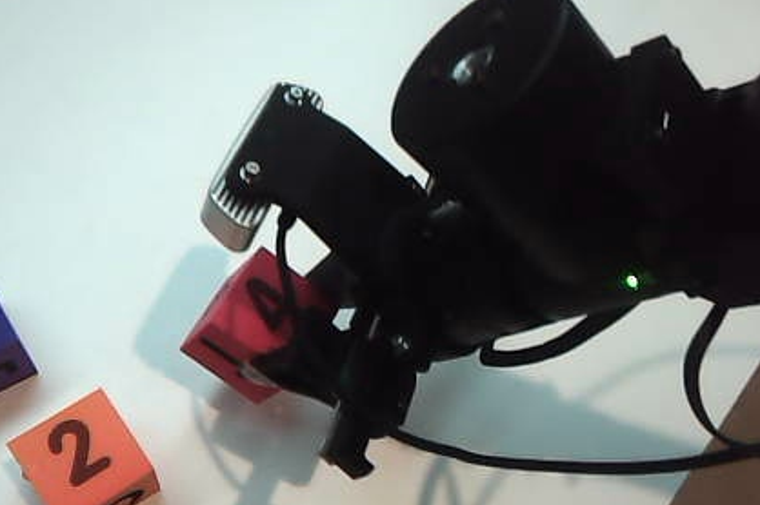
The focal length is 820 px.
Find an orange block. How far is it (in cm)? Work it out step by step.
Location: (82, 460)
Edges: (41, 493), (131, 435)
Apparent span = √((131 − 41)² + (493 − 435)²) = 107 px
True span ≈ 4.8 cm
Distance = focal length × true span / apparent span = 820 × 4.8 / 107 = 36.8 cm
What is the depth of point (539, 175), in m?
0.23
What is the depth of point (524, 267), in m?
0.28
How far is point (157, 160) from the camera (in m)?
0.52
